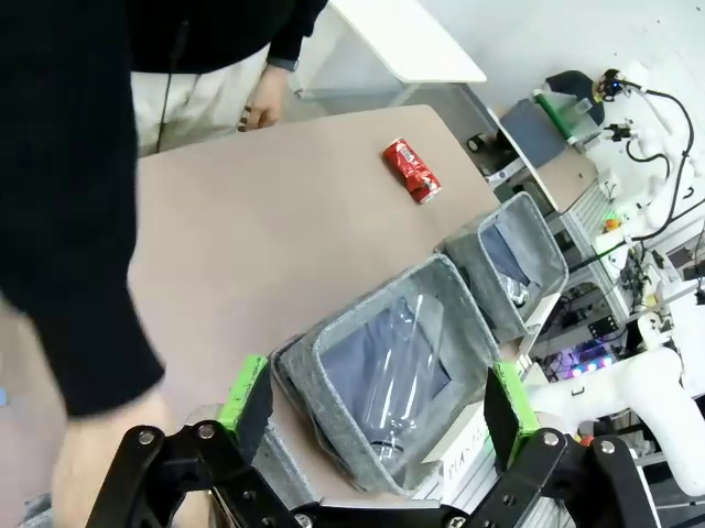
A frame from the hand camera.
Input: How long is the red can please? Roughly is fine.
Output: The estimated length of the red can is 130 mm.
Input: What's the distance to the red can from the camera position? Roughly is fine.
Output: The picture puts the red can at a depth of 731 mm.
